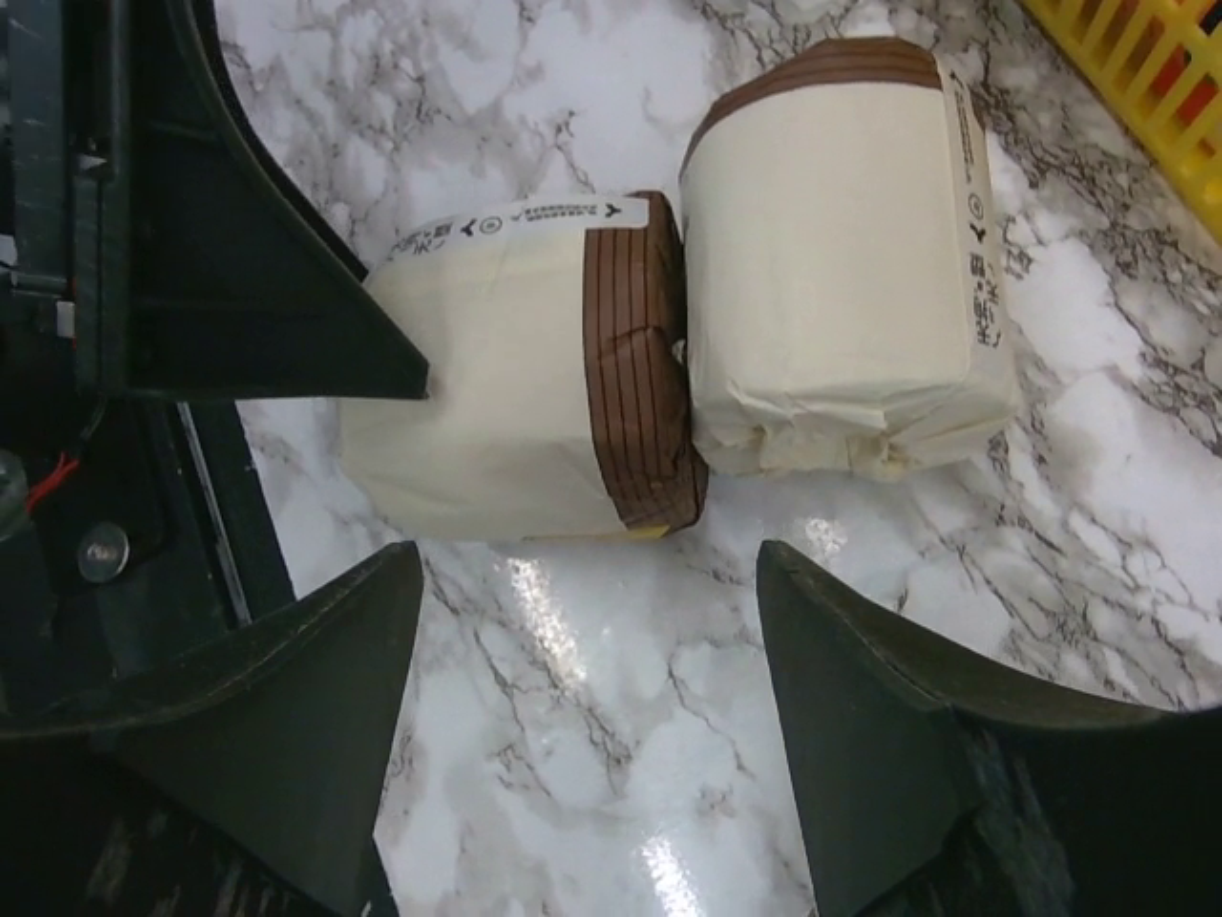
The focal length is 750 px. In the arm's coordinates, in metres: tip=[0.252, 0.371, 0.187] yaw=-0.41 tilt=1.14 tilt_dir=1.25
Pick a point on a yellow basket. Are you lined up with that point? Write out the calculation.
Yellow basket: pixel (1148, 52)
Going straight down, the gripper lands at: (685, 614)
Offset right in the image ≈ 0.185 m
Offset up in the image ≈ 0.194 m
Image right, in the arm's axes = (cos(yaw), sin(yaw)) = (cos(-0.41), sin(-0.41)) = (0.917, -0.399)
Image up, in the arm's axes = (-sin(yaw), cos(yaw)) = (0.399, 0.917)
Move = offset right × image right + offset up × image up = 0.185 × (0.917, -0.399) + 0.194 × (0.399, 0.917) = (0.247, 0.104) m
Target = tip + move = (0.252, 0.371) + (0.247, 0.104) = (0.499, 0.475) m
Distance to move = √(0.247² + 0.104²) = 0.268 m
Lined up (within 0.02 m)? 0.268 ≥ 0.02, so no
